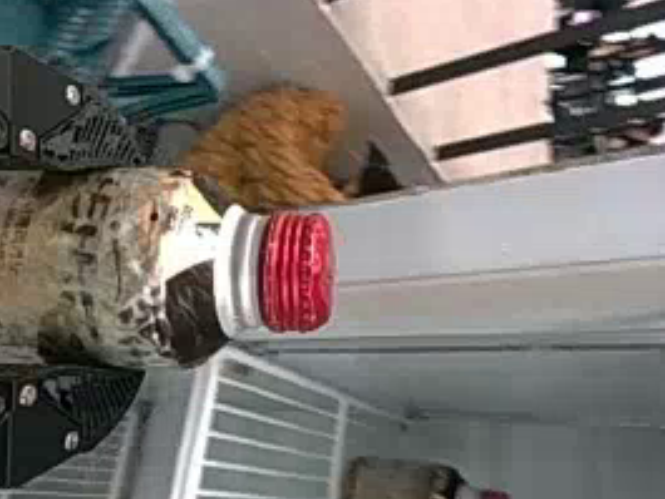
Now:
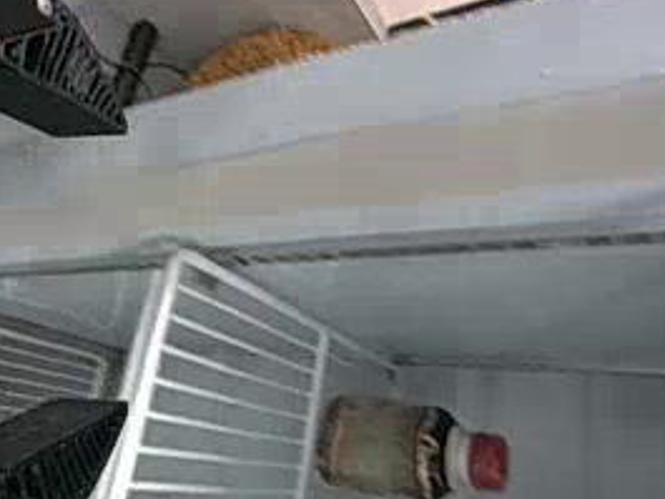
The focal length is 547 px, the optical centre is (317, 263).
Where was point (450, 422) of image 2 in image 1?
[458, 480]
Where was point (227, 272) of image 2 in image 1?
[257, 359]
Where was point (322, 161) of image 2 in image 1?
[341, 298]
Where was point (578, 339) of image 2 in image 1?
[570, 404]
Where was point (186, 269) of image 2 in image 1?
[225, 363]
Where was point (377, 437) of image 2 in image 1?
[394, 497]
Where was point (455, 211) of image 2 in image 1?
[450, 326]
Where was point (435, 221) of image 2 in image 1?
[434, 331]
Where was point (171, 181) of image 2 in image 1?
hidden
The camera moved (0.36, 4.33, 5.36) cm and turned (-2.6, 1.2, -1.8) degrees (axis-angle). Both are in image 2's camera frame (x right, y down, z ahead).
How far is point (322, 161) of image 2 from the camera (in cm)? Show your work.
Same point in image 1: (341, 298)
Lens distortion: small
Corrected for the turn = (341, 298) rotated by (2.6, -1.2, 1.8) degrees = (329, 274)
Parallax in y = 274 - 161 = 113 px
Pixels from centre = 274 - 263 = 11 px
Depth = (focal length * move down - pixels from centre * move ahead) / parallax = (547 * 4.33 - 11 * 5.36) / 113 = (2368.51 - 58.96) / 113 = 2309.55 / 113 = 20.4 cm
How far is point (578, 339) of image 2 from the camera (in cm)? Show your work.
Same point in image 1: (570, 404)
Lens distortion: small
Corrected for the turn = (570, 404) rotated by (2.6, -1.2, 1.8) degrees = (550, 384)
Parallax in y = 384 - 339 = 45 px
Pixels from centre = 384 - 263 = 121 px
Depth = (focal length * move down - pixels from centre * move ahead) / parallax = (547 * 4.33 - 121 * 5.36) / 45 = (2368.51 - 648.56) / 45 = 1719.95 / 45 = 38.2 cm
